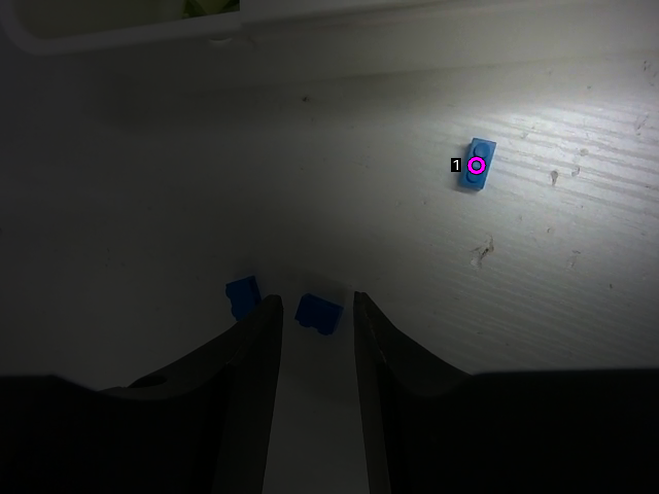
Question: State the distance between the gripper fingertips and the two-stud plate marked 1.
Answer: 0.073 m.

